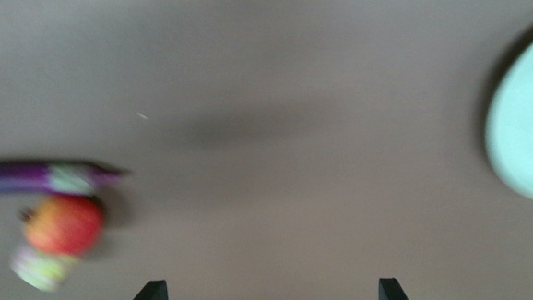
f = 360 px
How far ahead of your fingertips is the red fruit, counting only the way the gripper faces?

25.9 cm

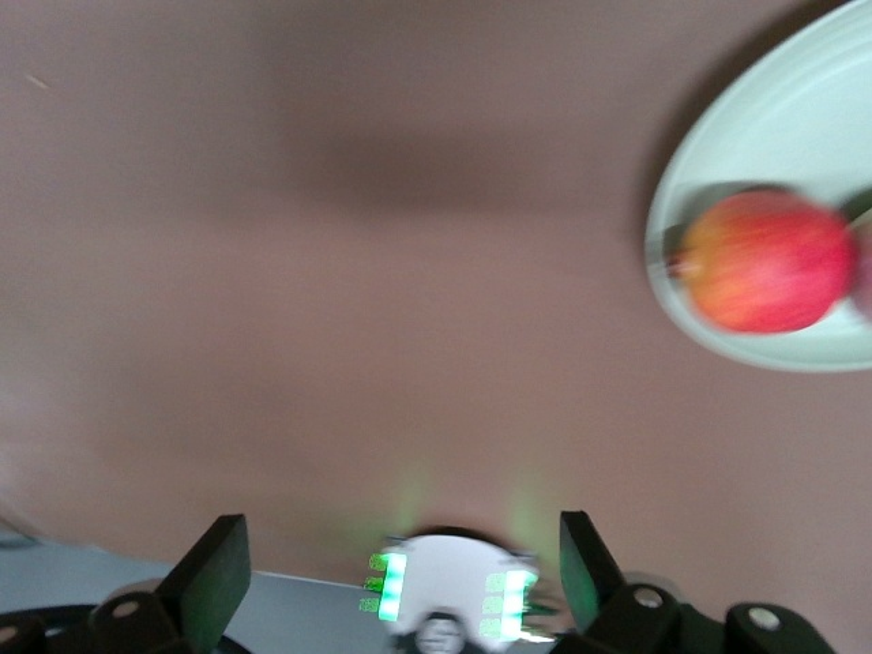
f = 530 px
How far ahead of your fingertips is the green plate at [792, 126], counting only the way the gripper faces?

11.5 cm

